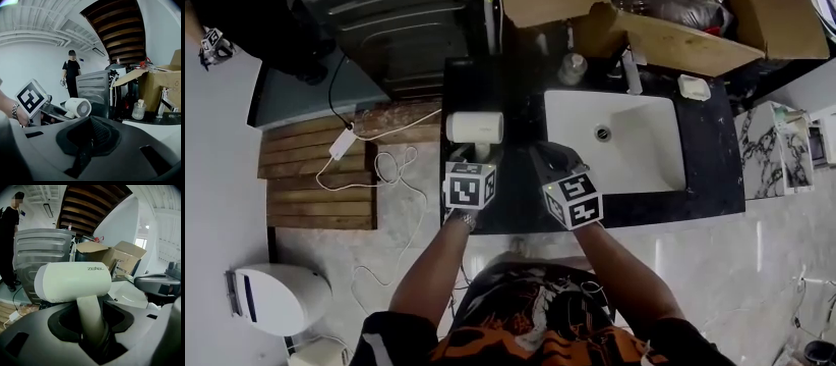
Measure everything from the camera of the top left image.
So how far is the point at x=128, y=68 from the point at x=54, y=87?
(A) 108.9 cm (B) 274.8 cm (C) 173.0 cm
(B) 274.8 cm
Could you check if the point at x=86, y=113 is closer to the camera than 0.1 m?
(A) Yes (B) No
(B) No
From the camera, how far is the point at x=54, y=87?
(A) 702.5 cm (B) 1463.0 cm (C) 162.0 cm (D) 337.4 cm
(C) 162.0 cm
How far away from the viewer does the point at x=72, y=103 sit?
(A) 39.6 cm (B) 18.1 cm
(B) 18.1 cm
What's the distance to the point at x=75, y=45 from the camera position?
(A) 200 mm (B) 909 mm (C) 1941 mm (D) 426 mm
(C) 1941 mm
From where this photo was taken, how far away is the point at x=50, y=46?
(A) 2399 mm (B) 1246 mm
(B) 1246 mm
